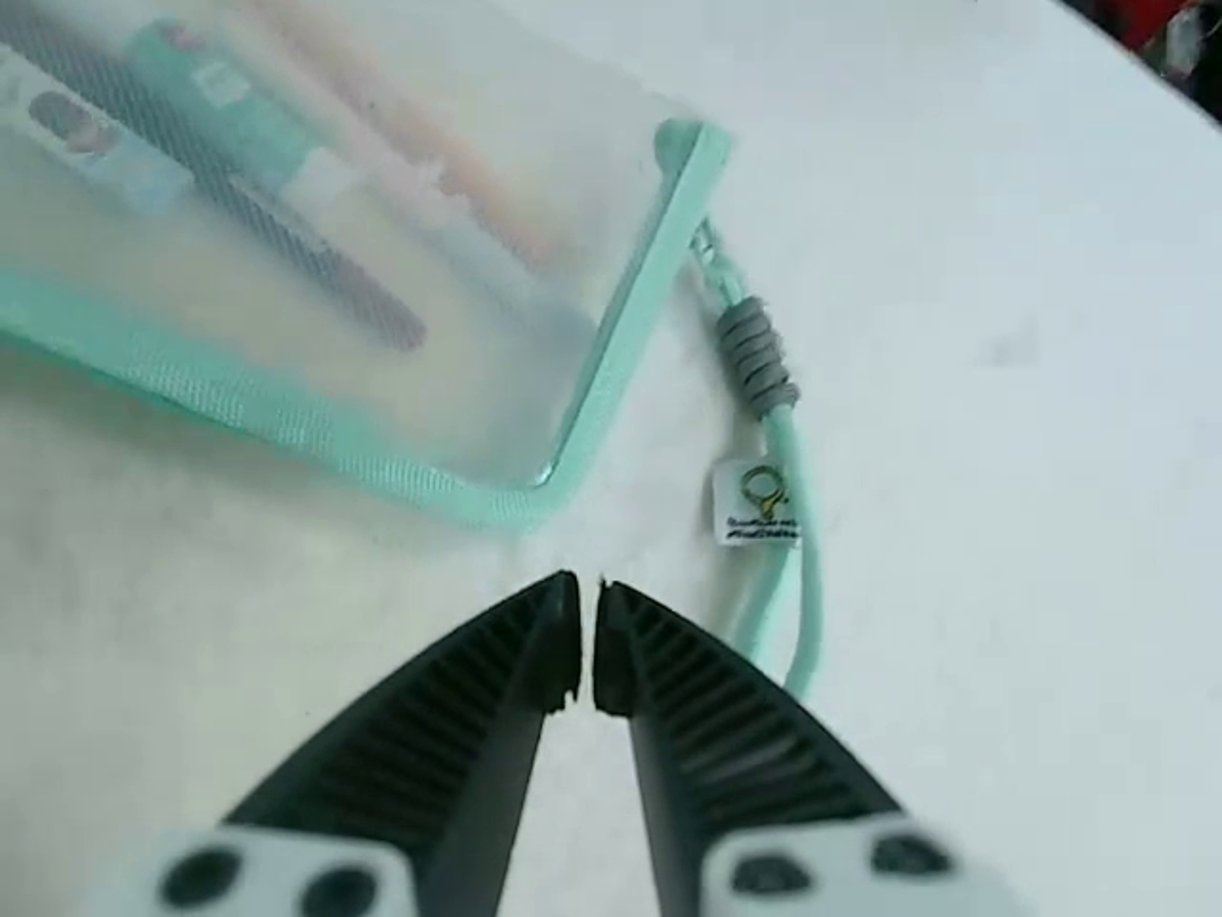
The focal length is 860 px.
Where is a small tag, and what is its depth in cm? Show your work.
Pixel: (753, 507)
Opposite edges: (754, 458), (757, 540)
Size in the image = √((757 − 754)² + (540 − 458)²) = 82 px
Actual size ≈ 2.5 cm
Distance from the camera = focal length × actual size ÷ size in the image = 860 × 2.5 ÷ 82 = 26.2 cm
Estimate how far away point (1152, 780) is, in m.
0.284
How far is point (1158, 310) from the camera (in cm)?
34.4
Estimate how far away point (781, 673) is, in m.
0.246
